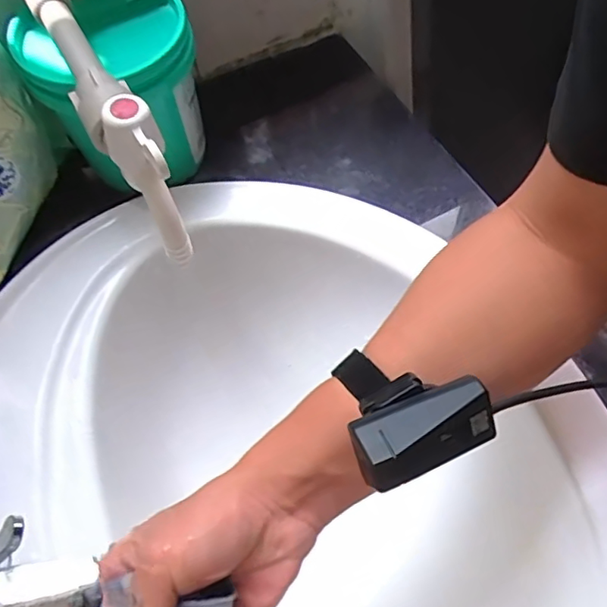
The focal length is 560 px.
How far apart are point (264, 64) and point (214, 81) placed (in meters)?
0.055

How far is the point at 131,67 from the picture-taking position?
0.406 meters

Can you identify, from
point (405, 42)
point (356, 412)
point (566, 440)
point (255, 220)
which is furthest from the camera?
point (405, 42)

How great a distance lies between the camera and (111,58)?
0.424 m

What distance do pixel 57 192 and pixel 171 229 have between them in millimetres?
231

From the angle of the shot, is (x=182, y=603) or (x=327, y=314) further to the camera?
(x=327, y=314)

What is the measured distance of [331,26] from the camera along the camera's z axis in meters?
0.620

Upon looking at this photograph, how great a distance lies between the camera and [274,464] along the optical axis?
297 mm

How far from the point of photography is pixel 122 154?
0.323 meters

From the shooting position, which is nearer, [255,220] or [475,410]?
[475,410]

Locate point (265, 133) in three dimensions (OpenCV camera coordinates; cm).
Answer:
(-3.6, -16.1, 54.5)

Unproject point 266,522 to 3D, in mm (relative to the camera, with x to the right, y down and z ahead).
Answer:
(-19, 112, 287)

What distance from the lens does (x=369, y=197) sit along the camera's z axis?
501 millimetres

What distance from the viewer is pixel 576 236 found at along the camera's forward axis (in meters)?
0.294

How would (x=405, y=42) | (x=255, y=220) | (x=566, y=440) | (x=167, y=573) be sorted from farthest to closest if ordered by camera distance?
(x=405, y=42) → (x=255, y=220) → (x=566, y=440) → (x=167, y=573)

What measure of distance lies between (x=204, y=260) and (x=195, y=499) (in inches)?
9.02

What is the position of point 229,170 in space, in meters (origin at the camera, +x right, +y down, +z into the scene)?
(-0.066, -0.119, 0.514)

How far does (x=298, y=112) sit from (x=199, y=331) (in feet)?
0.793

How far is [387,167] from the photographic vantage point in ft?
1.715

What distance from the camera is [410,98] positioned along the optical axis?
604mm

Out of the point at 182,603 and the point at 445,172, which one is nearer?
the point at 182,603

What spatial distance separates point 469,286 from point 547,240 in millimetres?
47

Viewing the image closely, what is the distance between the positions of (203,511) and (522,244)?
0.715ft
